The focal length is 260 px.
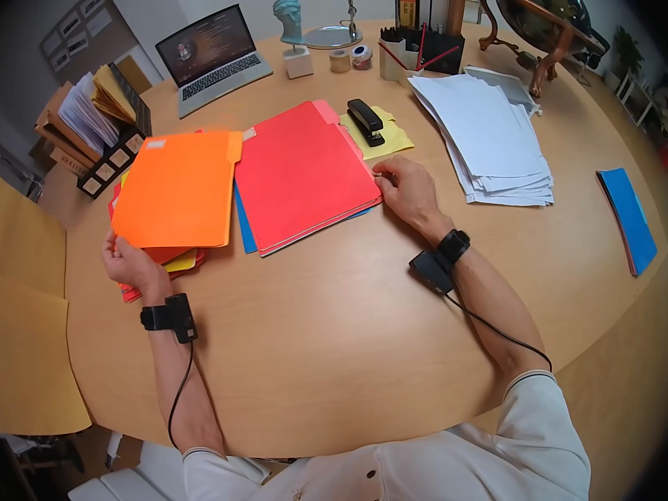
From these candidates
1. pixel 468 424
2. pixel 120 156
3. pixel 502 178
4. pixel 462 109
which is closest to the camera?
pixel 468 424

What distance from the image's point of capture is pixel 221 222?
39.2 centimetres

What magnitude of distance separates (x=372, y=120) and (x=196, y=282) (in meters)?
0.438

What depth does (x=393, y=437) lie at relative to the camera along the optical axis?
295mm

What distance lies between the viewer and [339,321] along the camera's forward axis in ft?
1.202

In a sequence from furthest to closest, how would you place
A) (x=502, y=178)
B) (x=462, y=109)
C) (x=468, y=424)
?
(x=462, y=109) > (x=502, y=178) > (x=468, y=424)

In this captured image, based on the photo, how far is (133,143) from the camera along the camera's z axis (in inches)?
19.45

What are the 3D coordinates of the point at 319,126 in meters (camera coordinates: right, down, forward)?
(-0.027, -0.250, 0.478)

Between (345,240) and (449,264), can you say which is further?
(345,240)

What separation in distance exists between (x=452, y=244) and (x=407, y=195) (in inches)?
3.76

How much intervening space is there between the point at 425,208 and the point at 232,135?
1.396ft

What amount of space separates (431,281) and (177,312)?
366 mm

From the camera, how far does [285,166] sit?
0.452 metres

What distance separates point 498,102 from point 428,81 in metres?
0.192

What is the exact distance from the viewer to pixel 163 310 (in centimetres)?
30.6

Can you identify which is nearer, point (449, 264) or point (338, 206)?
point (449, 264)

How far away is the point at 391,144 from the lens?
0.465 meters

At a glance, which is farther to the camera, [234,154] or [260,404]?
[234,154]

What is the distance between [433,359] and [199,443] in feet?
1.189

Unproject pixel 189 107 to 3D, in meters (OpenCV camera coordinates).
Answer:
(-0.414, -0.418, 0.575)

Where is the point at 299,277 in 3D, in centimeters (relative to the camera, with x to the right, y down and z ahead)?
(-5.3, 4.2, 39.5)

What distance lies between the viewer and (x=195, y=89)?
23.88 inches

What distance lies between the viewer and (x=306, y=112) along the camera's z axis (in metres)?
0.498
